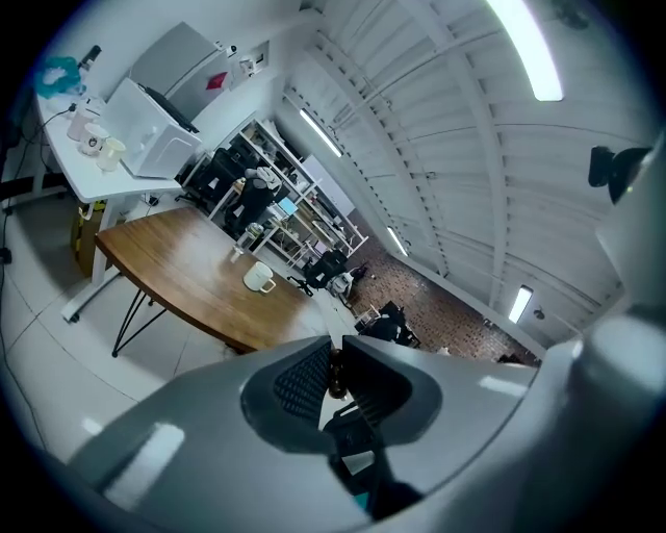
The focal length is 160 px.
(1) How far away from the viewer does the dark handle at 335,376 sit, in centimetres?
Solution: 10.0 cm
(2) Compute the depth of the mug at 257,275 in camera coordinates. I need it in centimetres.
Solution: 59.0 cm
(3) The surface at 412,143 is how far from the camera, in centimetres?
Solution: 213.3 cm
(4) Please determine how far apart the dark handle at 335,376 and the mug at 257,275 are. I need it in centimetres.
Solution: 58.1 cm
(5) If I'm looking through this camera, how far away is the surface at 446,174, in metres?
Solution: 2.082 m
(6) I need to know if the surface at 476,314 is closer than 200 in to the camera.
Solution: Yes
